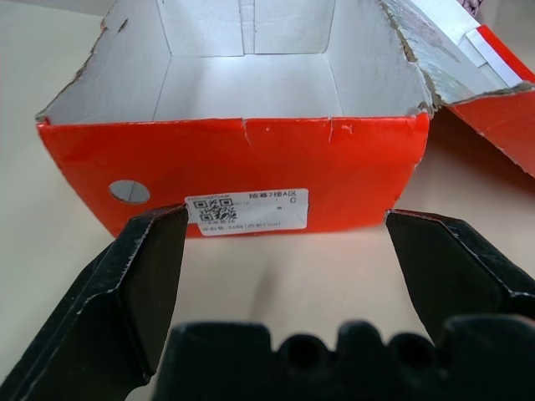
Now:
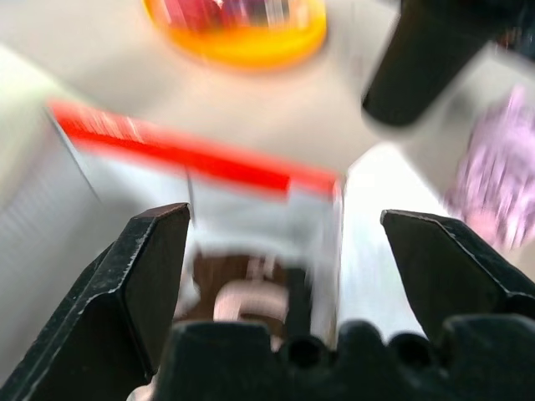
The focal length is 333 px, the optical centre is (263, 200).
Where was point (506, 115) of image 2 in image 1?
out of view
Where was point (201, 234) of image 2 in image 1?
[239, 54]
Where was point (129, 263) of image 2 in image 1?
on the gripper
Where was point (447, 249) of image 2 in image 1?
on the gripper
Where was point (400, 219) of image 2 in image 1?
on the gripper
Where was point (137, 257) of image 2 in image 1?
on the gripper
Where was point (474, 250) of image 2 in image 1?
on the gripper
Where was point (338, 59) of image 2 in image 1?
out of view
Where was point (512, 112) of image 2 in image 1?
out of view
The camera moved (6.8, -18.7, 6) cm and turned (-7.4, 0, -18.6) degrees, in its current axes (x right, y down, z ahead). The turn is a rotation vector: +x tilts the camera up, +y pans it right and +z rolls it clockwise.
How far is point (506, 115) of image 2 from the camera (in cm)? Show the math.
In image 1: out of view, so can't triangulate
Depth by eye ≈ 28.8 cm
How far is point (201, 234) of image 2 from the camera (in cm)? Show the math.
In image 1: (239, 54)
Lens distortion: small
Without the rotation = (239, 54) rotated by (7.4, 0, 18.6) degrees = (296, 0)
Shift in y = 0 - 234 = -234 px
Pixels from centre = 0 - 200 = -200 px
Depth = (focal length * move down - pixels from centre * move ahead) / shift = (333 * (-18.7) - (-200) * 6) / (-234) = (-6227.1 - (-1200)) / (-234) = -5027.1 / (-234) = 21.5 cm
